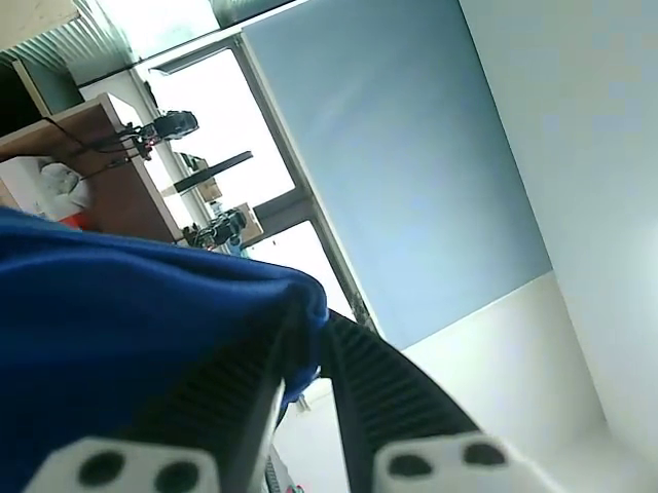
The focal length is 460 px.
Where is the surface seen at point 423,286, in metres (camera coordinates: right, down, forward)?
(0.477, 0.221, 2.605)

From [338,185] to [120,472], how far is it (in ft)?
8.105

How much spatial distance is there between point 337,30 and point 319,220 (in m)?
0.994

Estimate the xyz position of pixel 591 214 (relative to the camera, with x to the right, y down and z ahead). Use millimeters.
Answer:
(1129, -146, 2075)

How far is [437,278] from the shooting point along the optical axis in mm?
2599

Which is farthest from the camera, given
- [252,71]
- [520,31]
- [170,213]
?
[252,71]

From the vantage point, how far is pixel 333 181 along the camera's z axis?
2510mm

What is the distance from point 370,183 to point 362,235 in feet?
0.952

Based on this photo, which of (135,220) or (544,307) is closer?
(135,220)

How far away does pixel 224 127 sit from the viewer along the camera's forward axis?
2.580 m

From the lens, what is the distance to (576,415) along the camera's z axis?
277.2cm

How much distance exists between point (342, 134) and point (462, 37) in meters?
0.781

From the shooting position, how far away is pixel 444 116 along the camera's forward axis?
97.03 inches

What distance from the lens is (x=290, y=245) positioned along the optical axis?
2692mm

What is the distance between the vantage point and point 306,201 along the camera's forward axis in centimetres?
264.0

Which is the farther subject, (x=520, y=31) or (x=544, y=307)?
(x=544, y=307)

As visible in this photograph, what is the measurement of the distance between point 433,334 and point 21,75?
92.90 inches

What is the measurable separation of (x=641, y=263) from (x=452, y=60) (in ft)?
4.354

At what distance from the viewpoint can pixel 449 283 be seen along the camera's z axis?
8.552ft

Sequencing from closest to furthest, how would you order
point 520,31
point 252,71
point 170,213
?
point 170,213 → point 520,31 → point 252,71

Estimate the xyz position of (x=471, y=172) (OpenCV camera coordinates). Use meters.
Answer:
(0.721, -0.406, 2.515)

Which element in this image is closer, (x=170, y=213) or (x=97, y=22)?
(x=170, y=213)

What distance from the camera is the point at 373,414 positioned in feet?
0.300
